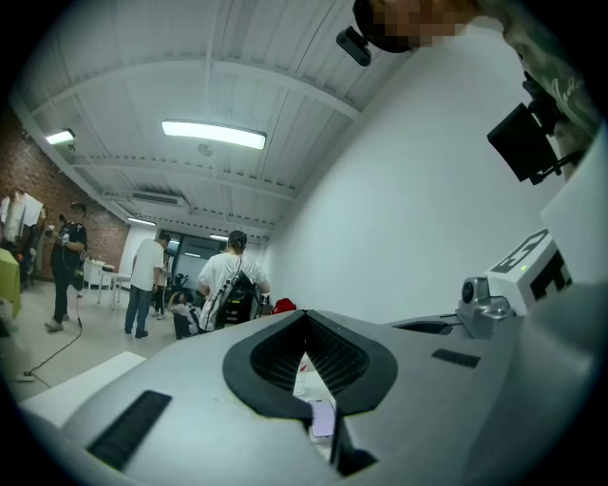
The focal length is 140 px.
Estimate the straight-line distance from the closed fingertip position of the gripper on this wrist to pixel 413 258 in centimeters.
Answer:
67.7

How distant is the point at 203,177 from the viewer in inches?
76.47

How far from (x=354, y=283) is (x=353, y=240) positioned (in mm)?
298

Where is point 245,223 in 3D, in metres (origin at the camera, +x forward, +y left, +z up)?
(3.728, 1.581, 0.540)

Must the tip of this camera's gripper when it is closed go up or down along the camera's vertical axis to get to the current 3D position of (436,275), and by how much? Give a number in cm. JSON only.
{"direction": "down", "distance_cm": 8.0}

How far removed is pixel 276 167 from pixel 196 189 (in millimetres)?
1869

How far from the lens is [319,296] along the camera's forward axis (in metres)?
1.259

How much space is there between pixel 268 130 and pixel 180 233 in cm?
425.9

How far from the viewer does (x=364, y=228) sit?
903mm

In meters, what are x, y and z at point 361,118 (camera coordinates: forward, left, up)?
(1.048, -0.546, 1.187)

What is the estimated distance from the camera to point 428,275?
0.487 meters

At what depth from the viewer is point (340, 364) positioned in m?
0.062

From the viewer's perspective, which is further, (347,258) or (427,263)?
(347,258)

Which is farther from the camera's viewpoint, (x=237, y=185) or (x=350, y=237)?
(x=237, y=185)

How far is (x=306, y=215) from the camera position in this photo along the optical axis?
193.5 centimetres

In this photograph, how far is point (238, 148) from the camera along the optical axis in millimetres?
1689

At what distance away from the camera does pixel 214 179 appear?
200.1cm

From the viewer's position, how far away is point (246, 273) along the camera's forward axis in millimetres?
1071

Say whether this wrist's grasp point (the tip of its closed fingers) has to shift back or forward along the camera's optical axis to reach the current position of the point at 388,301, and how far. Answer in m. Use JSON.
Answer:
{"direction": "forward", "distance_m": 0.534}

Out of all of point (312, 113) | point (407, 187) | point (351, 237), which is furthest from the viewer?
point (312, 113)

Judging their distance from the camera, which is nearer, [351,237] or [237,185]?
[351,237]

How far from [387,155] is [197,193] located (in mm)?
3413

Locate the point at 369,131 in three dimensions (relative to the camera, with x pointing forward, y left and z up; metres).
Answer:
(0.945, -0.538, 0.923)

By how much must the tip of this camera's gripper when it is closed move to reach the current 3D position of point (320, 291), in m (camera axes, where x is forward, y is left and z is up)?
(1.156, -0.146, -0.391)

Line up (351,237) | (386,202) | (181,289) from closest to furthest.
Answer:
(386,202)
(351,237)
(181,289)

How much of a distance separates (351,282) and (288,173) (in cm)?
195.3

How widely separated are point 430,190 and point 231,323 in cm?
145.5
